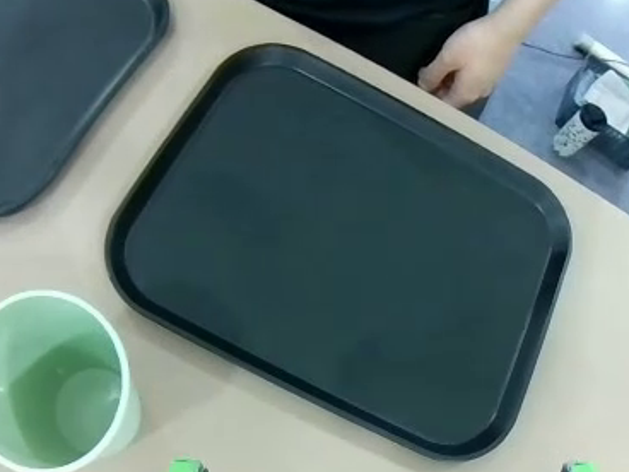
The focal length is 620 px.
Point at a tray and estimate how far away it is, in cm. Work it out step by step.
Location: (313, 231)
Endpoints: (159, 151), (541, 342)
Apparent size = √((541 − 159)² + (342 − 151)²) = 427 px
True size ≈ 34.4 cm
Distance from the camera = focal length × true size / apparent size = 620 × 34.4 / 427 = 49.9 cm
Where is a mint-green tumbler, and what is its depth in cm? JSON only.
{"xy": [48, 399], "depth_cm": 35.5}
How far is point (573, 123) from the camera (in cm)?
154.4
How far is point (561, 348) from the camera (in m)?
0.515
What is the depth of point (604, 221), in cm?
56.6
